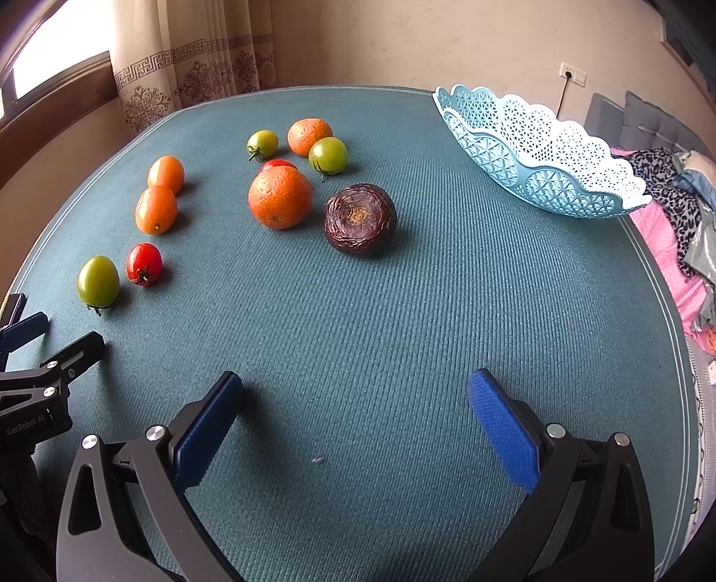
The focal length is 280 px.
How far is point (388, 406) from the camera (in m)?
0.10
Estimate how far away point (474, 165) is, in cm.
21.6
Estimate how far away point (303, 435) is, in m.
0.10
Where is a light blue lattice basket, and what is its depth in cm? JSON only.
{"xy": [565, 158], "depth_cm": 21.2}
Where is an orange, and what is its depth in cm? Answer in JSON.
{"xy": [279, 194], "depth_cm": 14.0}
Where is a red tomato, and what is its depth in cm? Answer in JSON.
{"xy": [142, 259], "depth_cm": 13.2}
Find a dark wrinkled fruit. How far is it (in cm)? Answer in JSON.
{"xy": [361, 219], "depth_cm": 13.8}
